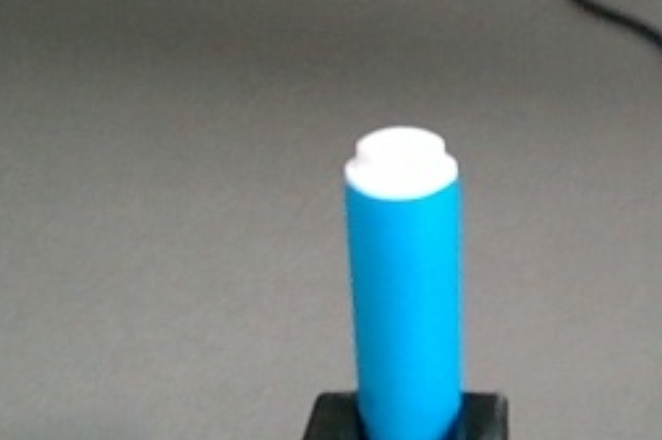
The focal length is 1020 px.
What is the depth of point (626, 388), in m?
0.363
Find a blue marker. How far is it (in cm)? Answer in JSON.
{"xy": [404, 315], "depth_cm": 13.4}
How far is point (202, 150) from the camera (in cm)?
31.9
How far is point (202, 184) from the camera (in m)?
0.316
